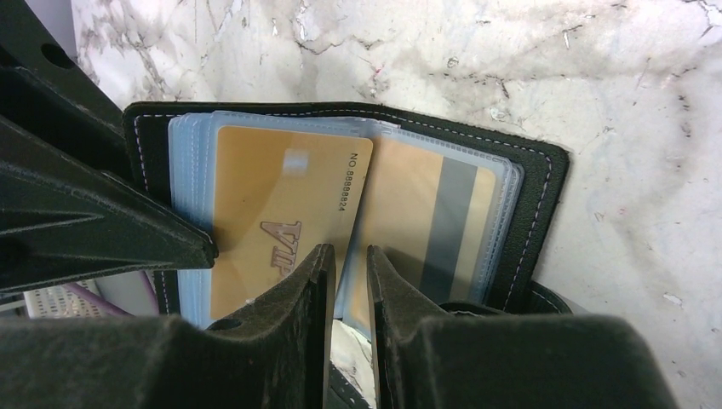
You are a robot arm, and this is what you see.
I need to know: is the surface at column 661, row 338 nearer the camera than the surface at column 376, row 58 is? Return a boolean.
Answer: True
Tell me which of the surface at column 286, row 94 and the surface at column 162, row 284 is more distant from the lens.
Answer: The surface at column 286, row 94 is deeper.
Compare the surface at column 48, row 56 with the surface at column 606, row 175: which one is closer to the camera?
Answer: Going with the surface at column 606, row 175.
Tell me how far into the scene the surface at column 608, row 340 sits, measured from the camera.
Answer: Estimated at 3.2 centimeters.
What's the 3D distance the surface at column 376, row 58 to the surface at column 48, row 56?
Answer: Roughly 11.2 centimeters.
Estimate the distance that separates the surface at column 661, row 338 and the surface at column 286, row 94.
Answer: They're about 17.3 centimeters apart.
